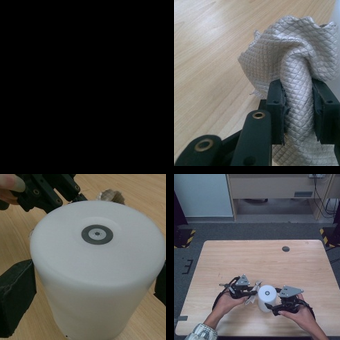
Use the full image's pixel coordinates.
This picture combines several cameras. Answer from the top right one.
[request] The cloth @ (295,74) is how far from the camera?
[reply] Around 8.3 centimetres.
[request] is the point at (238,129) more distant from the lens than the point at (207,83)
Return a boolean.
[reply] False
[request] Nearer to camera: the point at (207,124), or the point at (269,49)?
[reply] The point at (269,49).
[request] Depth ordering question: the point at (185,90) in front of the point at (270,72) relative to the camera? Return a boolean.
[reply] False
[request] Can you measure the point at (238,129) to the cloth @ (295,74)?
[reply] Around 10.9 centimetres.
